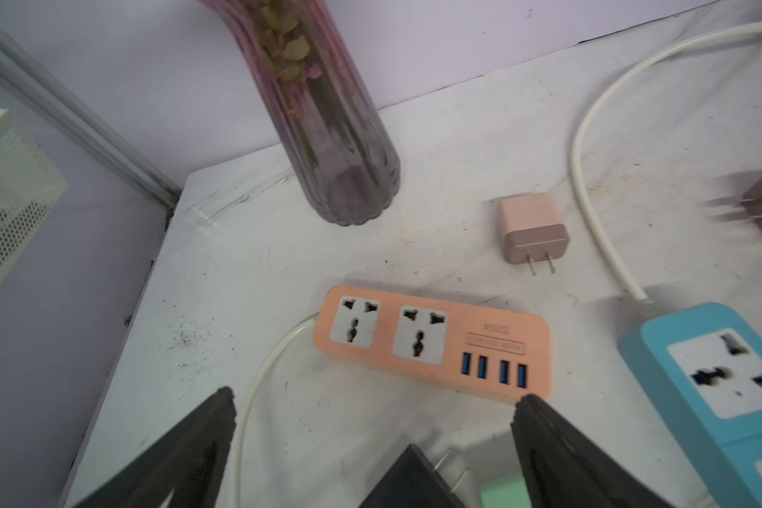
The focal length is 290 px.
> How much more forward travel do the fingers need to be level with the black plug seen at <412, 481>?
2.7 centimeters
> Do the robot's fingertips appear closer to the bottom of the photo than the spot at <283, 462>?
no
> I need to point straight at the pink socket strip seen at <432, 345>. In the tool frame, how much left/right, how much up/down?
right: 3.6 centimeters; down: 5.3 centimeters
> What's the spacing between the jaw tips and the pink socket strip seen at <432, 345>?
10.3 centimeters
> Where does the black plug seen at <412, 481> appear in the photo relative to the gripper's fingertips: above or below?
below
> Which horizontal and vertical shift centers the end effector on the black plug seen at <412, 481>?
right: 1.9 centimeters; down: 9.5 centimeters
